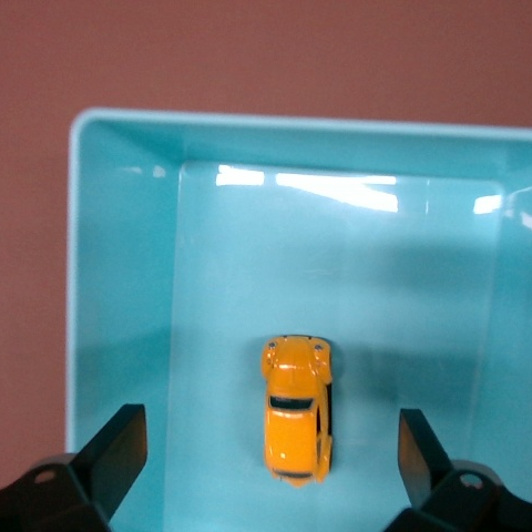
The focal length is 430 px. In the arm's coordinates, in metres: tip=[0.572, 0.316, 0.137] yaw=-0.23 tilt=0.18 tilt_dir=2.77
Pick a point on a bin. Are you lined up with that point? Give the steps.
Bin: pixel (120, 277)
Where the gripper would land: (319, 351)
Offset right in the picture ≈ -0.114 m
Offset up in the picture ≈ 0.054 m
Picture right, in the arm's axes = (cos(yaw), sin(yaw)) = (cos(-0.23), sin(-0.23)) = (0.974, -0.228)
Picture up, in the arm's axes = (-sin(yaw), cos(yaw)) = (0.228, 0.974)
Move = offset right × picture right + offset up × picture up = -0.114 × (0.974, -0.228) + 0.054 × (0.228, 0.974) = (-0.099, 0.079) m
New position = tip + move = (0.572, 0.316) + (-0.099, 0.079) = (0.473, 0.395) m
Distance to move = √((-0.099)² + 0.079²) = 0.127 m
Lined up (within 0.02 m)? 0.127 ≥ 0.02, so no
